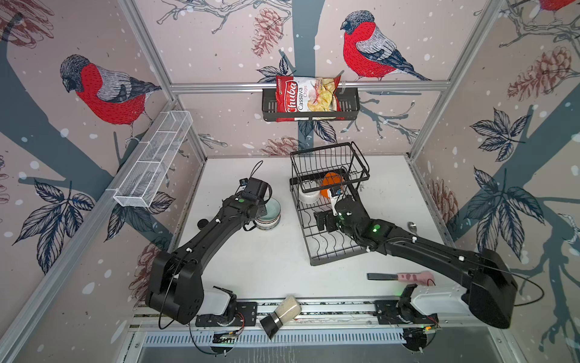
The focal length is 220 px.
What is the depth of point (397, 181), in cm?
112.0
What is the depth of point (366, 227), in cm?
62.2
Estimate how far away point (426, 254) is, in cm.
49.1
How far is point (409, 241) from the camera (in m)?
0.521
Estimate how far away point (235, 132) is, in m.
1.160
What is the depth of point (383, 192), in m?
1.081
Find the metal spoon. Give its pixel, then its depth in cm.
(412, 226), 94.1 cm
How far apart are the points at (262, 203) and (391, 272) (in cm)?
55.6
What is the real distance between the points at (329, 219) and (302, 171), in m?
0.262
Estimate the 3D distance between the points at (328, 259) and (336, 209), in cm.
32.0
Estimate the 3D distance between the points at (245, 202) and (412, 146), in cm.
102.5
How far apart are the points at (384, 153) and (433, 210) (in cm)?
39.7
